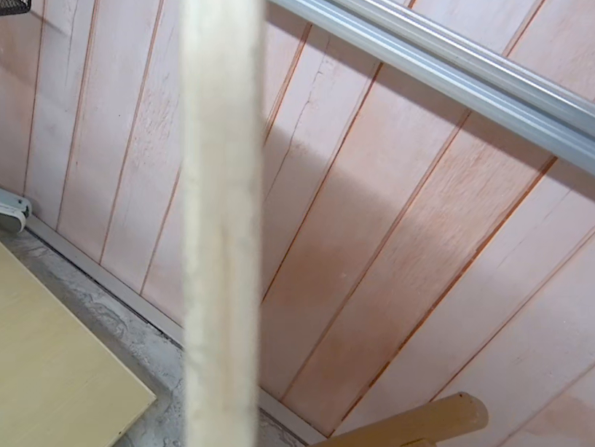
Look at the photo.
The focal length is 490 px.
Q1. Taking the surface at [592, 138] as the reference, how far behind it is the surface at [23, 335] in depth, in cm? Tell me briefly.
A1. Around 8.7 centimeters, I think.

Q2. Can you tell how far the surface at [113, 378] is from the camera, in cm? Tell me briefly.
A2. Its depth is about 44.5 centimeters.

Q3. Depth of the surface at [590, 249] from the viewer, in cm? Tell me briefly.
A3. Estimated at 39.8 centimeters.

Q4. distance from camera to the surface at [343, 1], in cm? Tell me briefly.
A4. It's roughly 36.3 centimeters from the lens.

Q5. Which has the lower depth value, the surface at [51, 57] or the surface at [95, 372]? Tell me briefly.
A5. Closer: the surface at [95, 372]

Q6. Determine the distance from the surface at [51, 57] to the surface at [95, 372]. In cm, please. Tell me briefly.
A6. 33.0 centimeters

